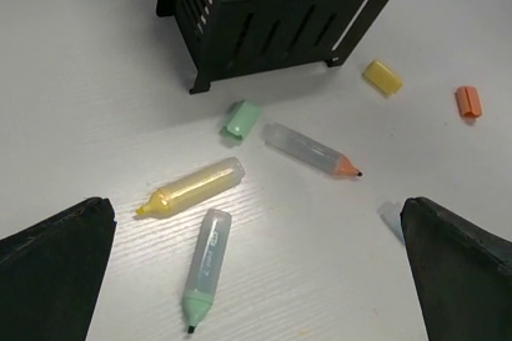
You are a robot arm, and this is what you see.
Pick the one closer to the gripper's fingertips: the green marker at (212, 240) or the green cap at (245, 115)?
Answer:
green marker
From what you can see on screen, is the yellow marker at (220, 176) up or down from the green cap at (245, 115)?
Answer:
down
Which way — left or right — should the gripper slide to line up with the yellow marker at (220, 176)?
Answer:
left
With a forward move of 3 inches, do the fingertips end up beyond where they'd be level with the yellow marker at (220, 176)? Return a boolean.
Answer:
False
